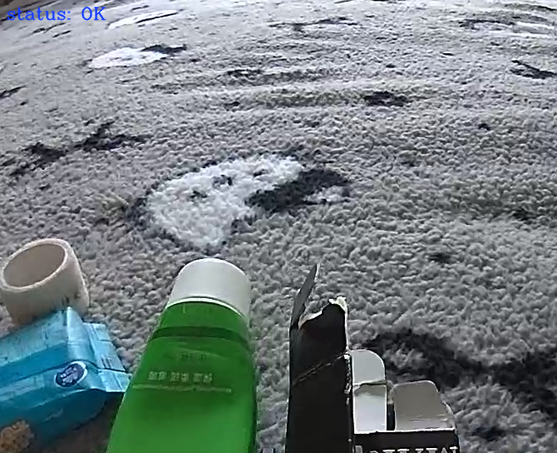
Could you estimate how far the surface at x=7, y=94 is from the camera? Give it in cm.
46.2 cm
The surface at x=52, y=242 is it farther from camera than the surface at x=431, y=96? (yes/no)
no
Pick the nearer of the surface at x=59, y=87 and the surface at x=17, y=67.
the surface at x=59, y=87
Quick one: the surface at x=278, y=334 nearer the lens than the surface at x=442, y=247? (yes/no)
yes
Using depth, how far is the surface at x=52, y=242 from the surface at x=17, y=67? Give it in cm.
46.4 cm
